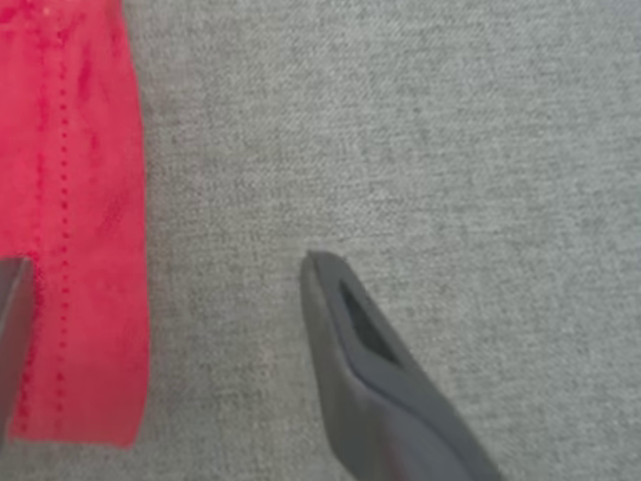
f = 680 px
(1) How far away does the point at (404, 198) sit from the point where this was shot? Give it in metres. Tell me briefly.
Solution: The point at (404, 198) sits 0.131 metres from the camera.
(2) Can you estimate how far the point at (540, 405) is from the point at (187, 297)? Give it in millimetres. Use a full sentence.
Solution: The vector from the point at (187, 297) to the point at (540, 405) has a length of 64 millimetres.
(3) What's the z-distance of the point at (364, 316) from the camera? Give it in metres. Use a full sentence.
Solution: From where the picture was taken, the point at (364, 316) is about 0.098 metres away.
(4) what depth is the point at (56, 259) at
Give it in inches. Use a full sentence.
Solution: The camera is separated from the point at (56, 259) by 4.7 inches.
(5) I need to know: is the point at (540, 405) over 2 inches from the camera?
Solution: yes
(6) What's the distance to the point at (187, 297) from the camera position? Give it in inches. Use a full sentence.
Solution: The distance between the lens and the point at (187, 297) is 4.7 inches.
